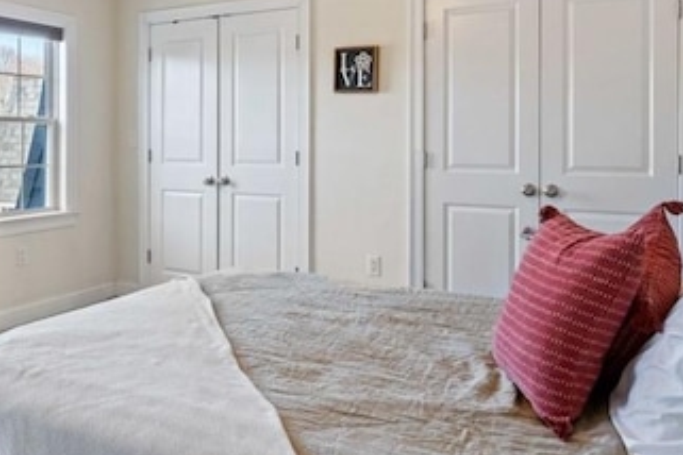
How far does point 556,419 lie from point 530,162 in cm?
243

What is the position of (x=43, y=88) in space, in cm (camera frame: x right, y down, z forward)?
(-204, -95, 426)

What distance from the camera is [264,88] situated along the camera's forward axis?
4301 mm

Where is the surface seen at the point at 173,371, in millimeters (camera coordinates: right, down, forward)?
(-397, 331, 1571)

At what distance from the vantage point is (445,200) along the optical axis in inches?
153

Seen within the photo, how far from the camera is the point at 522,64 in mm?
3629

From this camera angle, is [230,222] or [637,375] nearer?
[637,375]

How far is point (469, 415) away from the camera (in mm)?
1464

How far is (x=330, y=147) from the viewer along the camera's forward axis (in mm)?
4165

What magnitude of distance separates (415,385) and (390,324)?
491 mm

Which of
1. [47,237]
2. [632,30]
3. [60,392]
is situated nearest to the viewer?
[60,392]

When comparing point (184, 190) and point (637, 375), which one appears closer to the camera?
point (637, 375)

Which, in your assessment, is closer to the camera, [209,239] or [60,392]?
[60,392]

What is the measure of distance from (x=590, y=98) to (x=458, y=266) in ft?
3.72

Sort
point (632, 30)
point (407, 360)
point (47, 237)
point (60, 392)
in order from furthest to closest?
1. point (47, 237)
2. point (632, 30)
3. point (407, 360)
4. point (60, 392)

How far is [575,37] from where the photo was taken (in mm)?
3505

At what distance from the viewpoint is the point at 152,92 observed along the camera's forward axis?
4651 mm

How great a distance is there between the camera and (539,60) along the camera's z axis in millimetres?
3592

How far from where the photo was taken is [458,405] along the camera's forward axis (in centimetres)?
151

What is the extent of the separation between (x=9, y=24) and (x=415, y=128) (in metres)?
2.62

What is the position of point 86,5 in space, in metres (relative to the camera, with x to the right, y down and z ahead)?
(-1.82, -1.58, 4.40)

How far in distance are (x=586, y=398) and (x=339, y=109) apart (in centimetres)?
290

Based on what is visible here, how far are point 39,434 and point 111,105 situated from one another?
3801 mm
